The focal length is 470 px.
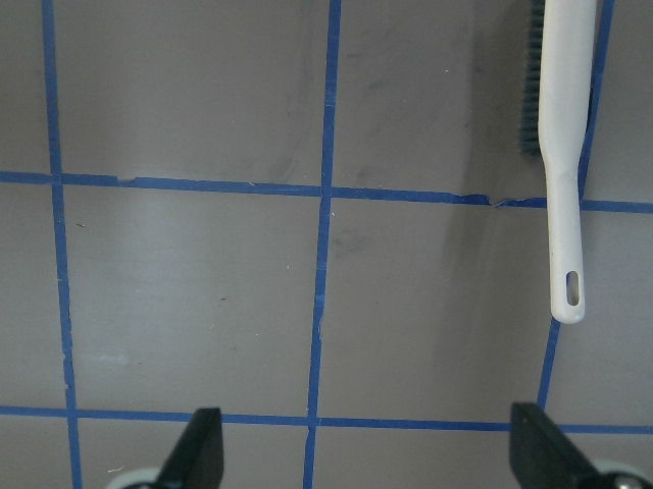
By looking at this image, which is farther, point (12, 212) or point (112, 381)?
point (112, 381)

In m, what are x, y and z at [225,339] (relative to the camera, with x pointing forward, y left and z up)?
(0.467, 0.100, -0.092)

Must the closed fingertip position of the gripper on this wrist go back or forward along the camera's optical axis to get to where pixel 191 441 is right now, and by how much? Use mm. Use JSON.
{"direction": "back", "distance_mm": 38}

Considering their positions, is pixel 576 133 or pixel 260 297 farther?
pixel 260 297

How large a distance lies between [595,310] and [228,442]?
396mm

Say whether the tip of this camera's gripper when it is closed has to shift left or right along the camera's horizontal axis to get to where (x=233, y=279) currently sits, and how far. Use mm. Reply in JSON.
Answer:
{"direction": "left", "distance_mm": 103}

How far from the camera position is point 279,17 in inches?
15.72

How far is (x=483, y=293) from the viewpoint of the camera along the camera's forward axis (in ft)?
1.516

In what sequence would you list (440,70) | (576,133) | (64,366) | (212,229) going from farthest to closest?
(64,366)
(212,229)
(440,70)
(576,133)

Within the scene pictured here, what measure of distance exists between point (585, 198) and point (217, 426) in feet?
1.375

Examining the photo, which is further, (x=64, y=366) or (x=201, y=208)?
(x=64, y=366)

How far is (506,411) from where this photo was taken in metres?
0.493

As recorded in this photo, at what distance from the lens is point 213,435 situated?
0.134m

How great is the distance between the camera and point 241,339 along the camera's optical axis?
0.467m

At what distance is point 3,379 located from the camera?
471 mm

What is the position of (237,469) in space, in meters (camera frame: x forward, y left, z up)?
(0.502, 0.096, -0.237)

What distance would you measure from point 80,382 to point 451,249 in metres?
0.390

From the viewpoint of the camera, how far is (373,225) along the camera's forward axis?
1.455 feet

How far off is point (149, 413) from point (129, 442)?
4.2 cm

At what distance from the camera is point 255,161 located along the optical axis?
427 mm

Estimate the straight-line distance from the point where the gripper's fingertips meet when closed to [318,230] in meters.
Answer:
0.292

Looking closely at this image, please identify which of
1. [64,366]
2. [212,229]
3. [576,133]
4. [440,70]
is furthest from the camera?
[64,366]

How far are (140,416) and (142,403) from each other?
0.047 feet

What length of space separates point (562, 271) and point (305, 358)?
0.248 m

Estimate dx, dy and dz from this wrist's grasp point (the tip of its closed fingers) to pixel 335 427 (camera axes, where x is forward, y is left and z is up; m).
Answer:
(0.333, 0.005, -0.131)

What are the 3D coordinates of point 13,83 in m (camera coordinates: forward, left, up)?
(0.406, 0.271, 0.141)

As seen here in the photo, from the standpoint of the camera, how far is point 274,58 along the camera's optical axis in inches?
16.02
